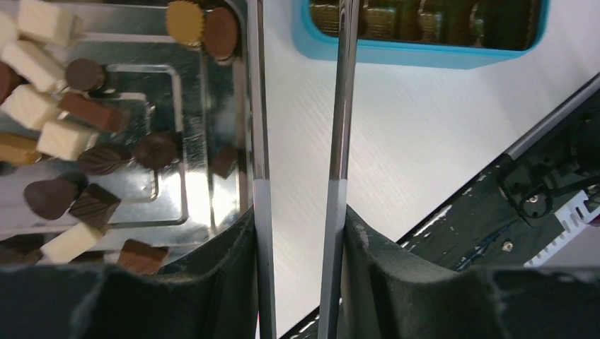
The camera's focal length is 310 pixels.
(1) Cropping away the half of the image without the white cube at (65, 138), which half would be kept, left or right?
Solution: left
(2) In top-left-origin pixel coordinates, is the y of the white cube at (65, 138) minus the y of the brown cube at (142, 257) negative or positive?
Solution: negative
